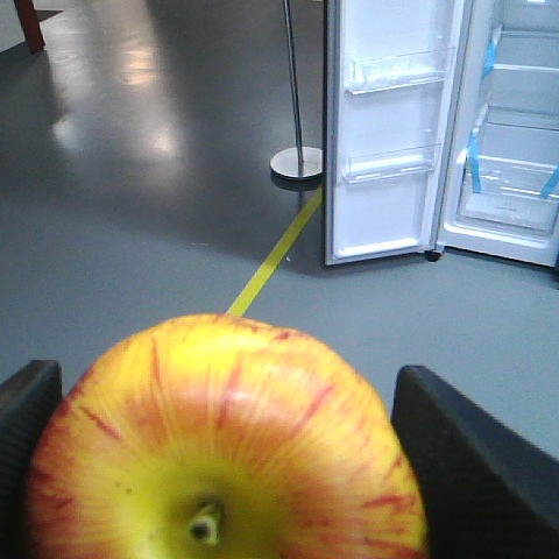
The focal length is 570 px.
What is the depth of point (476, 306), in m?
1.76
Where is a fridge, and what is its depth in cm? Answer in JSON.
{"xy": [464, 105], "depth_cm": 165.0}
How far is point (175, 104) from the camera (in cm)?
327.5
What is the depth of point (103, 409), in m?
0.09
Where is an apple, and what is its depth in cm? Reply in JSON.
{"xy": [218, 436], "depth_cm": 8.9}
